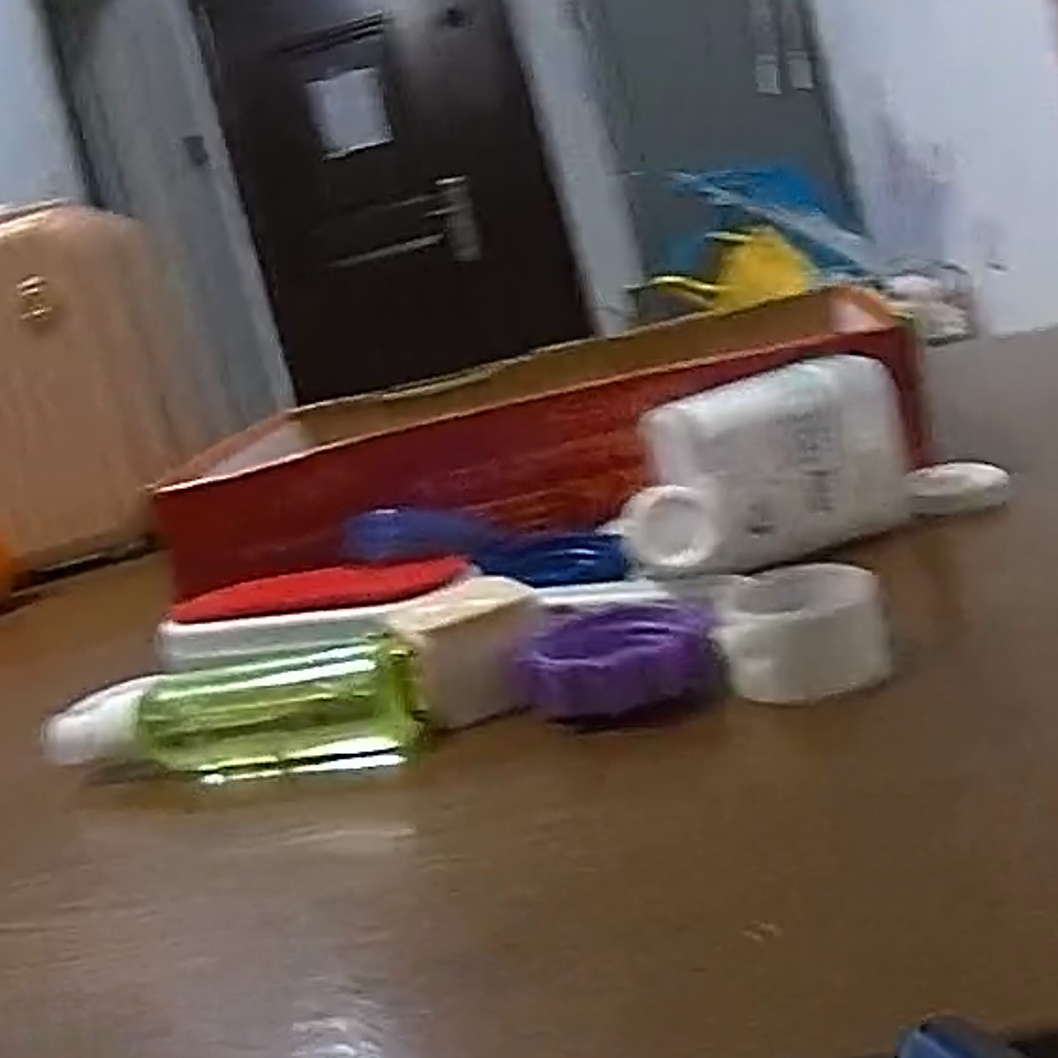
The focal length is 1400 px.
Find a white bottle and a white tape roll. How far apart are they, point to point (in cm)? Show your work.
White bottle: at (750, 463), depth ≈ 47.1 cm
White tape roll: at (803, 628), depth ≈ 36.1 cm
Offset across the image ≈ 6.4 cm
Depth offset = 47.1 − 36.1 = 11.0 cm
Total distance = √(offset across the image² + depth offset²) = √(6.4² + 11.0²) = 12.7 cm
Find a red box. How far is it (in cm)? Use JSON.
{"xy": [540, 440], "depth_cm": 55.0}
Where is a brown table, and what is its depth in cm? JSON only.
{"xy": [630, 882], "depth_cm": 29.8}
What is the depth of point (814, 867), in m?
0.28
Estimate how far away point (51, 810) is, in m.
0.44
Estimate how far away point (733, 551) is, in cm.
47.9
